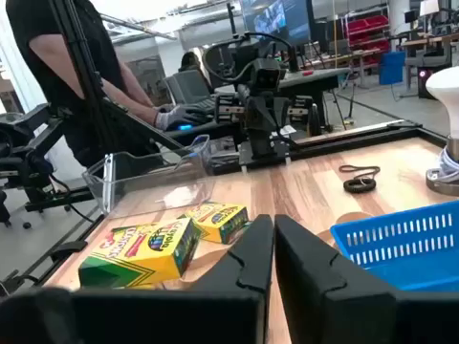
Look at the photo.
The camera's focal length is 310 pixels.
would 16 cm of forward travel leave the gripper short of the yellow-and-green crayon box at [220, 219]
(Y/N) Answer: Y
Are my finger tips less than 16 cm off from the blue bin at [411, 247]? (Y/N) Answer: N
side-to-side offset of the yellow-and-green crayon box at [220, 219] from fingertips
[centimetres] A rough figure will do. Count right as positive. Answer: -4
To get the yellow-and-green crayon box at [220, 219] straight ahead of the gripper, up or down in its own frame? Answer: down
